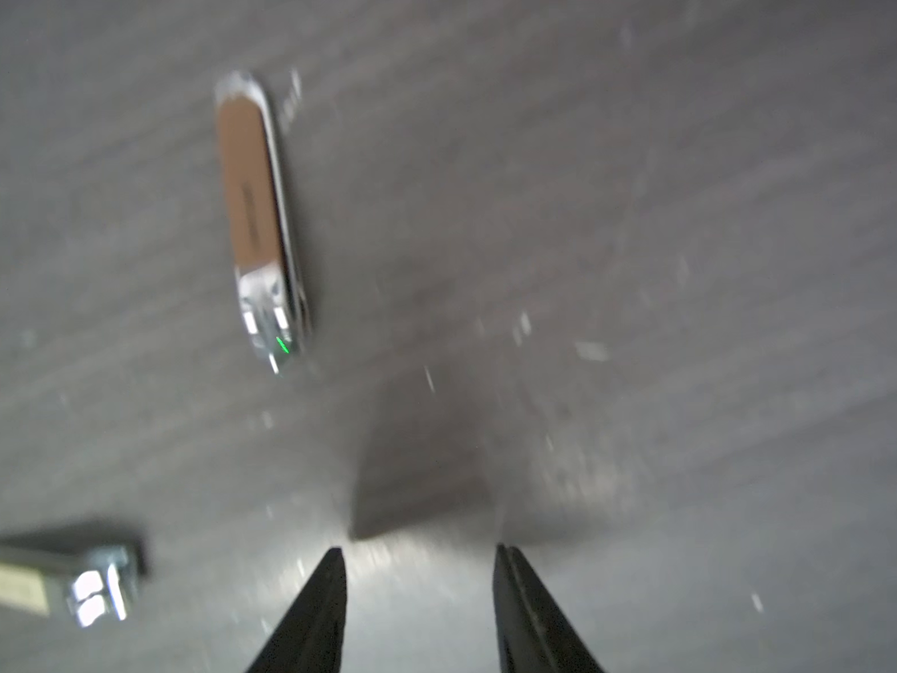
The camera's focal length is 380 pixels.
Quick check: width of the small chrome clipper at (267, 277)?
1.3 cm
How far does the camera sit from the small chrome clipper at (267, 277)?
8.9 cm
